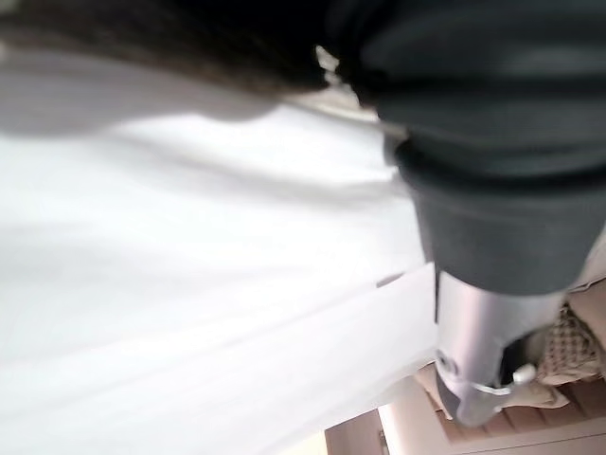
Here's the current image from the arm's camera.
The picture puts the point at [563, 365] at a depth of 88 centimetres.
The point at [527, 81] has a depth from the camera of 10 centimetres.
